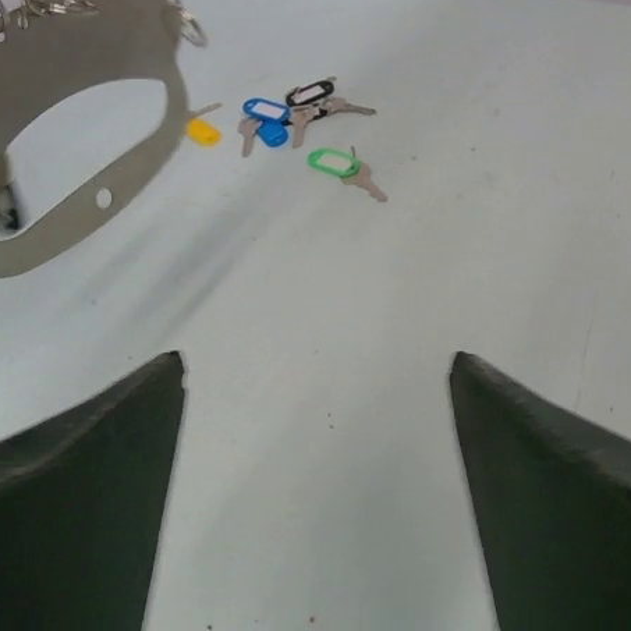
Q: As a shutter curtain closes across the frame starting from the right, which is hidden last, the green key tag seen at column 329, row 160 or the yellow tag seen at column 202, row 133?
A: the yellow tag
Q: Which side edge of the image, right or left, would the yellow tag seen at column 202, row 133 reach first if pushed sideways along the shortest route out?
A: left
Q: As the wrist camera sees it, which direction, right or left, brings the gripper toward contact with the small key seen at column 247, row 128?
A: left
